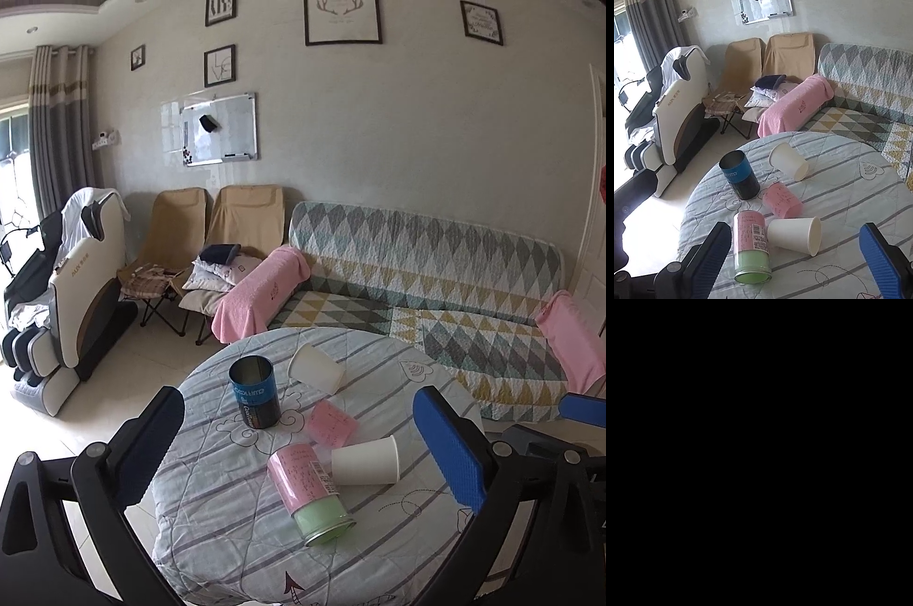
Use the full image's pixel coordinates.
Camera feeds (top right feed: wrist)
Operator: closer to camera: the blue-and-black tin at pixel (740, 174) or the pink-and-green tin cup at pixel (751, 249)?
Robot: Looks like the pink-and-green tin cup.
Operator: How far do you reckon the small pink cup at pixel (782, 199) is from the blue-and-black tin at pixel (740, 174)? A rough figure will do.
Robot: It's about 107 mm.
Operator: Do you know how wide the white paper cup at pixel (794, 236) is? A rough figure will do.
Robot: 59 mm
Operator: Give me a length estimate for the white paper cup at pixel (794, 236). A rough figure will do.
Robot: Maybe 100 mm.
